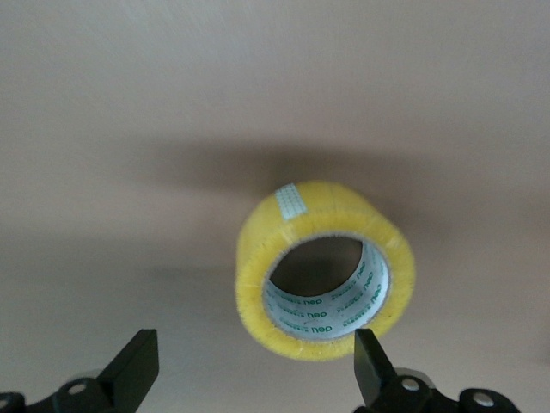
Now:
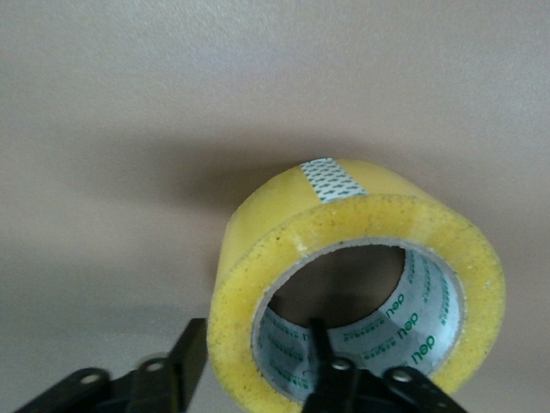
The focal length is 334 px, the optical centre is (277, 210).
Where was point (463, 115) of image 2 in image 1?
[389, 139]
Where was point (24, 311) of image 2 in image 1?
[101, 288]
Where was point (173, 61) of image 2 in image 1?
[197, 119]
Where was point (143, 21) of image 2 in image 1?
[178, 96]
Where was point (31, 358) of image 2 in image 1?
[105, 322]
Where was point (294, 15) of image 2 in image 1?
[272, 86]
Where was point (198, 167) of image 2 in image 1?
[216, 184]
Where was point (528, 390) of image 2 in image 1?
[462, 329]
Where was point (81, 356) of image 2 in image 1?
[139, 319]
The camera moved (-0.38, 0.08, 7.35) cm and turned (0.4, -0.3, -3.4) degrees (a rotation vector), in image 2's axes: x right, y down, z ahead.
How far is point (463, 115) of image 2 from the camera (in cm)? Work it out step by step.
Same point in image 1: (389, 139)
Lens distortion: small
Corrected for the turn = (389, 139) rotated by (-0.4, 0.3, 3.4) degrees = (395, 148)
Parallax in x = 395 − 463 = -68 px
Pixels from centre = 395 − 277 = 118 px
Depth = (focal length × move right − pixels from centre × move ahead) / parallax = (334 × (-0.38) − 118 × 7.35) / (-68) = (-126.92 − 867.3) / (-68) = -994.22 / (-68) = 14.6 cm
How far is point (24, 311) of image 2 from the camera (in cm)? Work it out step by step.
Same point in image 1: (101, 288)
Lens distortion: small
Corrected for the turn = (101, 288) rotated by (-0.4, 0.3, 3.4) degrees = (99, 280)
Parallax in x = 99 − 24 = 75 px
Pixels from centre = 99 − 277 = -178 px
Depth = (focal length × move right − pixels from centre × move ahead) / parallax = (334 × (-0.38) − (-178) × 7.35) / 75 = (-126.92 − (-1308.3)) / 75 = 1181.38 / 75 = 15.8 cm
